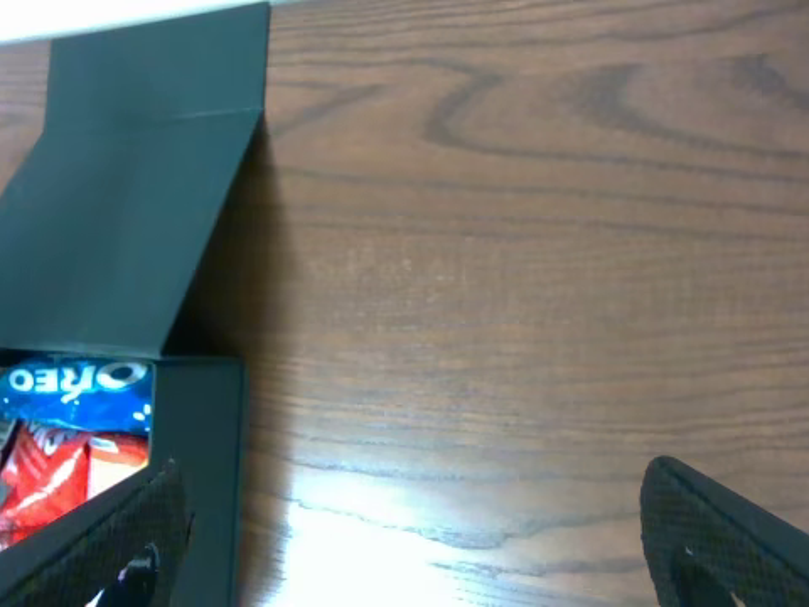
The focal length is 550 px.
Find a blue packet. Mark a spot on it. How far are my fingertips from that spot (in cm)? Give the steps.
Where the fingertips would meet: pixel (404, 501), depth ≈ 9.5 cm
Blue packet: pixel (80, 393), depth ≈ 31.6 cm
Ahead = object depth - fingertip depth = 31.6 - 9.5 = 22.1 cm
Right of the fingertips ≈ -19.0 cm
Down from the fingertips ≈ 1.9 cm
Straight-line distance = sqrt(ahead^2 + right^2 + down^2) = sqrt(22.1^2 + (-19.0)^2 + 1.9^2) = 29.2 cm
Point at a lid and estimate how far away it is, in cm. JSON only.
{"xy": [68, 279], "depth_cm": 33.2}
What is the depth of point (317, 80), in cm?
35.9
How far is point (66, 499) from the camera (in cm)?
31.6
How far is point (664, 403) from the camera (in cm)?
28.1
